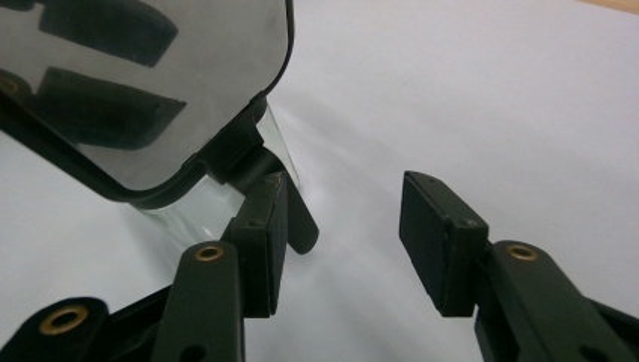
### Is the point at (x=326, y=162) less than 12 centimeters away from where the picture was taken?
No.

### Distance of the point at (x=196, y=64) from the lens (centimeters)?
8.0 centimeters.

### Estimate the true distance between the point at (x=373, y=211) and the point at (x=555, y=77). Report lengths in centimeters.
15.1 centimeters.

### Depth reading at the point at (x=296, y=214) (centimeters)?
14.3 centimeters.

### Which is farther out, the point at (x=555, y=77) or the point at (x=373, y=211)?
The point at (x=555, y=77).

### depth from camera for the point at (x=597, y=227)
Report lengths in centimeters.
15.4 centimeters.

